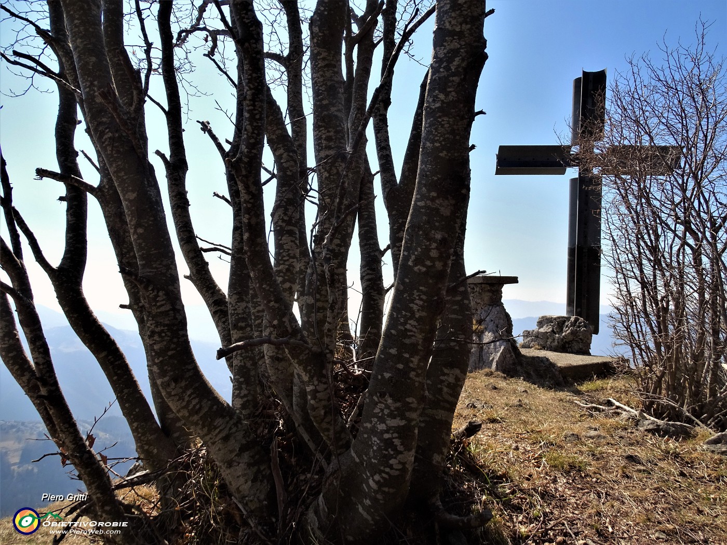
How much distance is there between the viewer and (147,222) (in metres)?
2.39

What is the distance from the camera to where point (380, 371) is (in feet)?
6.36

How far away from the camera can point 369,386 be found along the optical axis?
203 centimetres

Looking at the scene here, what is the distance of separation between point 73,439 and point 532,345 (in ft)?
25.9

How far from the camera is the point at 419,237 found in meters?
1.83

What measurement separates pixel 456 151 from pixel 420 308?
72 cm

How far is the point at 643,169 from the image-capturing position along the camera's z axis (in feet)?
15.3

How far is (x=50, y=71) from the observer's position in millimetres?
2951

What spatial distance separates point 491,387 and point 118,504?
4.65 metres

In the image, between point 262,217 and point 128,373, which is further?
point 128,373

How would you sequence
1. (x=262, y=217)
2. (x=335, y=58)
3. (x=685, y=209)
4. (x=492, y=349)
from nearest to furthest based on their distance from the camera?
(x=262, y=217) < (x=335, y=58) < (x=685, y=209) < (x=492, y=349)

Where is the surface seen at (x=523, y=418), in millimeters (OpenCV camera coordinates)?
(1726, 1569, 4387)

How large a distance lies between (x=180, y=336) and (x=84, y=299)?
3.69 ft

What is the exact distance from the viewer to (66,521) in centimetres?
303

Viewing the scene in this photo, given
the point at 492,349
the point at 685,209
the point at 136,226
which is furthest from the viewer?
the point at 492,349

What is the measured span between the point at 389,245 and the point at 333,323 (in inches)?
36.2

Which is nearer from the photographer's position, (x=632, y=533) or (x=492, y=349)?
(x=632, y=533)

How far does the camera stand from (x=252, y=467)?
232cm

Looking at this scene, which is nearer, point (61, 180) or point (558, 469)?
point (61, 180)

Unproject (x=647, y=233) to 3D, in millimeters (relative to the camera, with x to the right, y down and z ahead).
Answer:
(3238, -441, 4637)

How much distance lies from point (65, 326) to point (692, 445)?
315ft

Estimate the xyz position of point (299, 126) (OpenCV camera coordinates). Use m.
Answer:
(-0.56, -1.28, 3.57)

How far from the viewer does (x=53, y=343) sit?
71.7 m
